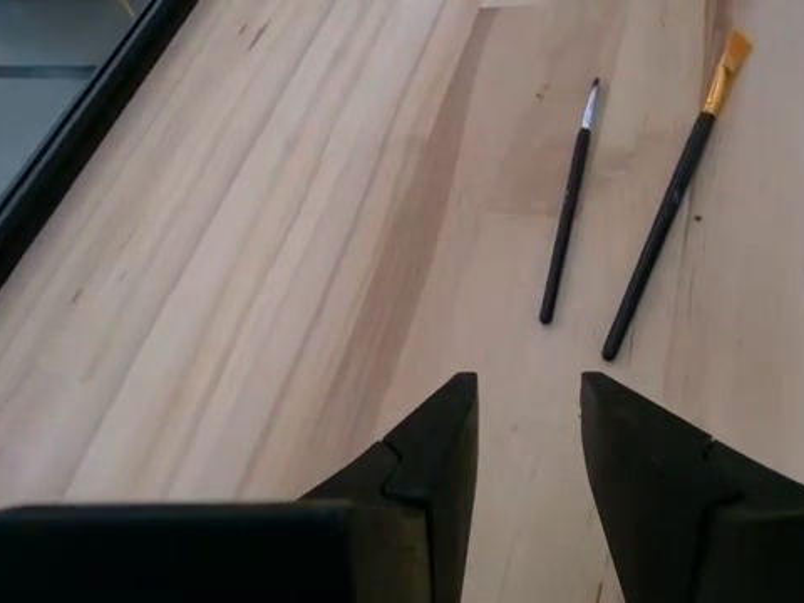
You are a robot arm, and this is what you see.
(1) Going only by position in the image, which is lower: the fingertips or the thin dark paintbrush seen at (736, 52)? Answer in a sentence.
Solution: The fingertips are lower in the image.
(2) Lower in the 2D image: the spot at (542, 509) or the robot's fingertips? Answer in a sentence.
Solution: The spot at (542, 509) is lower in the 2D image.
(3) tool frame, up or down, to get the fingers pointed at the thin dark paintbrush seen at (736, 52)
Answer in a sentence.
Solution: To aim directly at the thin dark paintbrush seen at (736, 52), the end effector must shift, in its own frame, up.
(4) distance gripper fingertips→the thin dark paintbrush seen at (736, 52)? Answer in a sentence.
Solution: The thin dark paintbrush seen at (736, 52) is 24.8 centimetres away.
